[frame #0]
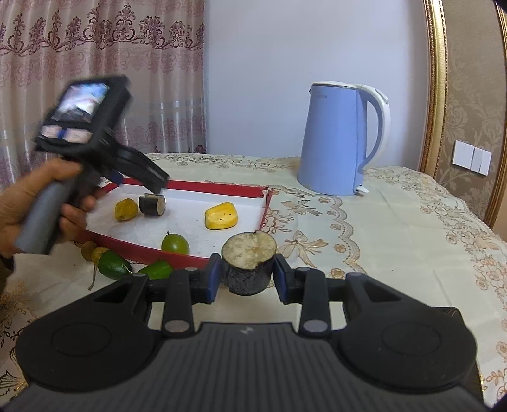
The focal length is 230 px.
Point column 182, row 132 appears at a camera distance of 138 centimetres.
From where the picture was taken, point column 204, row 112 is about 142 centimetres away.
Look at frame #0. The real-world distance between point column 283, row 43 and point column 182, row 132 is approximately 79 centimetres.
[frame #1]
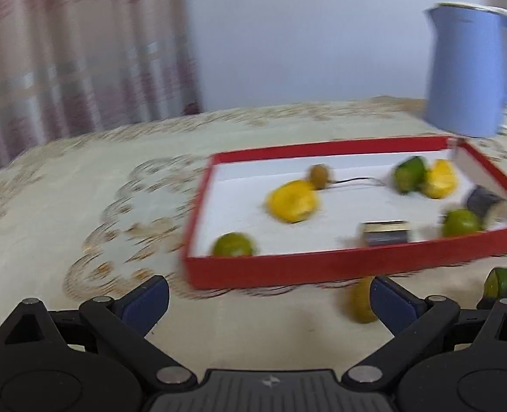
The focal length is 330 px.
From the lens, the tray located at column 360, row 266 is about 22 centimetres away.
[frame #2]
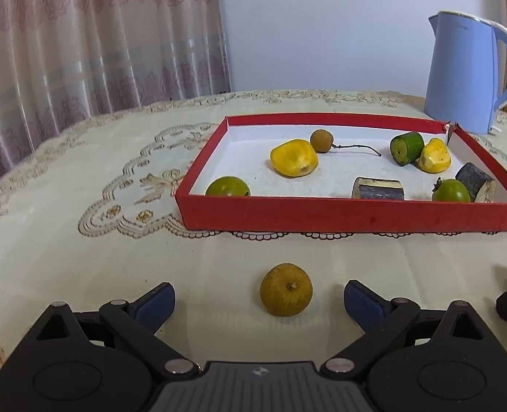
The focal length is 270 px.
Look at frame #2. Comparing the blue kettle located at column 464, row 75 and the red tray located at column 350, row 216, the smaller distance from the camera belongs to the red tray.
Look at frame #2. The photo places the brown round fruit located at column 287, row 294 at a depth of 14 centimetres.
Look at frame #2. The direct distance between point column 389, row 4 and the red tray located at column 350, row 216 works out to 114 centimetres.
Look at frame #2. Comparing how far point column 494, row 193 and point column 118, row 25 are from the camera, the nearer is point column 494, row 193.
